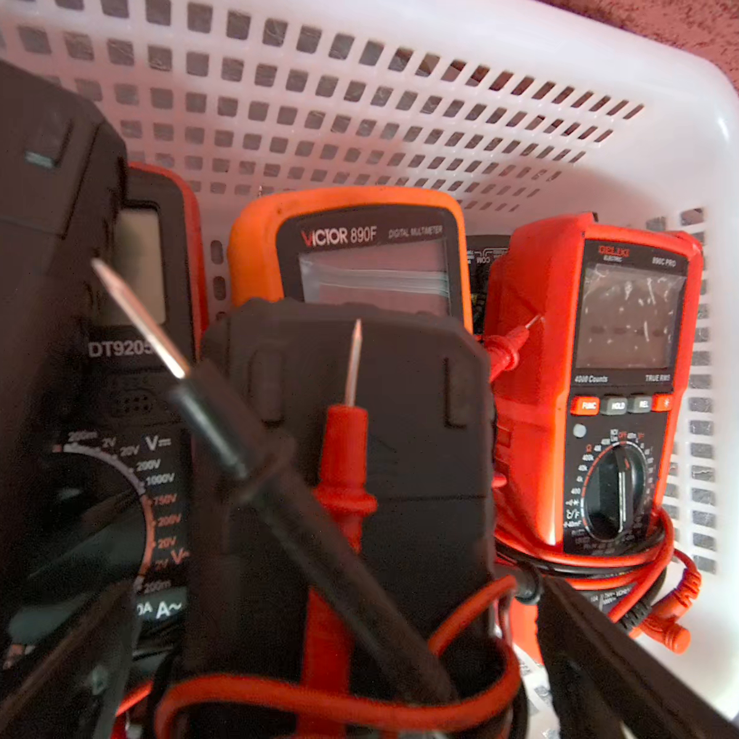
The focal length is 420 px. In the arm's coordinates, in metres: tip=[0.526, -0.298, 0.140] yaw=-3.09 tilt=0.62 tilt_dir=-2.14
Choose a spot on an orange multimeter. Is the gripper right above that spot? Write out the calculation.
Orange multimeter: at (348, 237)
Where the gripper would land: (335, 601)
Error right in the picture ≈ 0.012 m
Error up in the picture ≈ 0.085 m
Picture right, in the arm's axes = (cos(yaw), sin(yaw)) = (cos(-3.09), sin(-3.09)) = (-0.999, -0.052)
Picture up, in the arm's axes = (-sin(yaw), cos(yaw)) = (0.052, -0.999)
Move = error right * picture right + error up * picture up = 0.012 * (-0.999, -0.052) + 0.085 * (0.052, -0.999) = (-0.008, -0.086) m
Goal = tip + move = (0.526, -0.298) + (-0.008, -0.086) = (0.518, -0.384) m
Length of the move = sqrt((-0.008)^2 + (-0.086)^2) = 0.086 m
Lined up (within 0.02 m)? 0.086 >= 0.02, so no
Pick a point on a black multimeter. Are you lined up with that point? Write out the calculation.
Black multimeter: at (405, 395)
Where the gripper would land: (335, 601)
Error right in the picture ≈ 0.009 m
Error up in the picture ≈ 0.045 m
Picture right, in the arm's axes = (cos(yaw), sin(yaw)) = (cos(-3.09), sin(-3.09)) = (-0.999, -0.052)
Picture up, in the arm's axes = (-sin(yaw), cos(yaw)) = (0.052, -0.999)
Move = error right * picture right + error up * picture up = 0.009 * (-0.999, -0.052) + 0.045 * (0.052, -0.999) = (-0.007, -0.045) m
Goal = tip + move = (0.526, -0.298) + (-0.007, -0.045) = (0.519, -0.343) m
Length of the move = sqrt((-0.007)^2 + (-0.045)^2) = 0.046 m
Lined up (within 0.02 m)? 0.046 >= 0.02, so no
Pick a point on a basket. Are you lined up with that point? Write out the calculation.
Basket: at (674, 129)
Where the gripper would land: (335, 601)
Error right in the picture ≈ 0.171 m
Error up in the picture ≈ 0.149 m
Picture right, in the arm's axes = (cos(yaw), sin(yaw)) = (cos(-3.09), sin(-3.09)) = (-0.999, -0.052)
Picture up, in the arm's axes = (-sin(yaw), cos(yaw)) = (0.052, -0.999)
Move = error right * picture right + error up * picture up = 0.171 * (-0.999, -0.052) + 0.149 * (0.052, -0.999) = (-0.163, -0.158) m
Goal = tip + move = (0.526, -0.298) + (-0.163, -0.158) = (0.363, -0.456) m
Length of the move = sqrt((-0.163)^2 + (-0.158)^2) = 0.227 m
Lined up (within 0.02 m)? 0.227 >= 0.02, so no
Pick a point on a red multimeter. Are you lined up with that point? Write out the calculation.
Red multimeter: at (623, 395)
Where the gripper would land: (335, 601)
Error right in the picture ≈ 0.136 m
Error up in the picture ≈ 0.040 m
Picture right, in the arm's axes = (cos(yaw), sin(yaw)) = (cos(-3.09), sin(-3.09)) = (-0.999, -0.052)
Picture up, in the arm's axes = (-sin(yaw), cos(yaw)) = (0.052, -0.999)
Move = error right * picture right + error up * picture up = 0.136 * (-0.999, -0.052) + 0.040 * (0.052, -0.999) = (-0.134, -0.047) m
Goal = tip + move = (0.526, -0.298) + (-0.134, -0.047) = (0.392, -0.345) m
Length of the move = sqrt((-0.134)^2 + (-0.047)^2) = 0.142 m
Lined up (within 0.02 m)? 0.142 >= 0.02, so no
